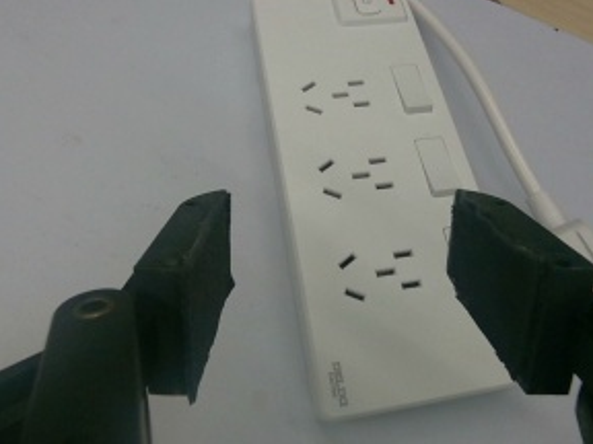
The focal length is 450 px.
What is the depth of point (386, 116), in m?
0.208
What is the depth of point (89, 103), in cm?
23.3
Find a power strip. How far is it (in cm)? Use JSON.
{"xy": [371, 161], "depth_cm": 20.0}
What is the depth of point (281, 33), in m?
0.227
